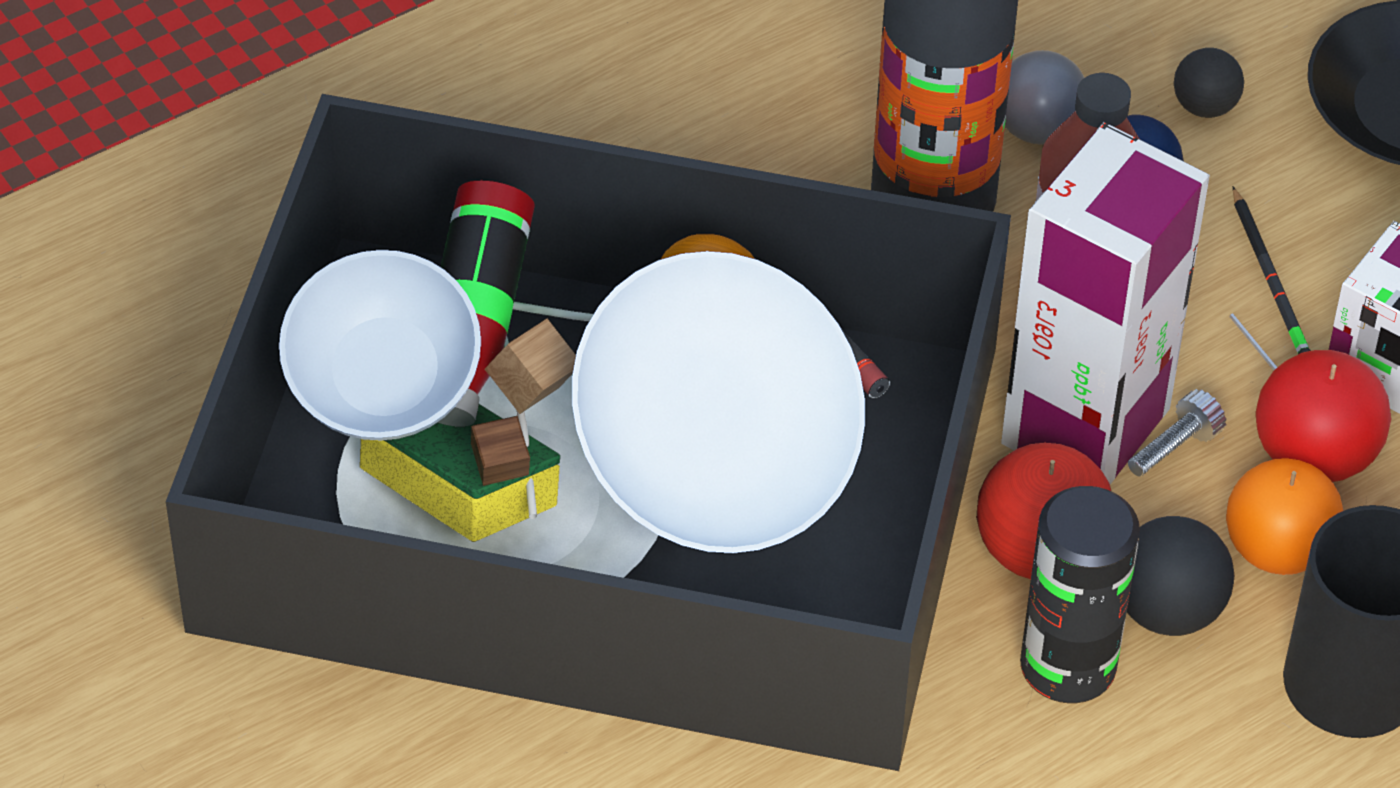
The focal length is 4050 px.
Please tell me the depth of the cube at pixel x=532, y=366 as seen from the camera.
(A) 4.1 feet (B) 7.2 feet
-> (B) 7.2 feet
Please tell me the depth of the ball at pixel x=1208, y=82 as seen from the camera.
(A) 3.8 feet (B) 0.8 feet (C) 8.0 feet (D) 1.8 feet
-> (C) 8.0 feet
Please tell me the depth of the can at pixel x=1079, y=593 as seen from the camera.
(A) 2.4 feet (B) 4.1 feet (C) 1.4 feet (D) 7.0 feet
-> (D) 7.0 feet
Please tell me the depth of the spot at pixel x=426, y=502 as seen from the camera.
(A) 58.0 feet (B) 7.3 feet (C) 29.1 feet (D) 14.6 feet
-> (B) 7.3 feet
Please tell me the depth of the spot at pixel x=776, y=239 as seen from the camera.
(A) 14.8 feet (B) 3.9 feet (C) 7.6 feet
-> (C) 7.6 feet
Please tell me the depth of the spot at pixel x=689, y=252 as seen from the camera.
(A) 7.4 feet (B) 4.6 feet
-> (A) 7.4 feet
For this image, determine the depth of the spot at pixel x=938, y=449.
(A) 4.7 feet (B) 7.6 feet
-> (B) 7.6 feet
Range to the spot at pixel x=1348, y=435?
(A) 11.1 feet (B) 7.4 feet
-> (B) 7.4 feet
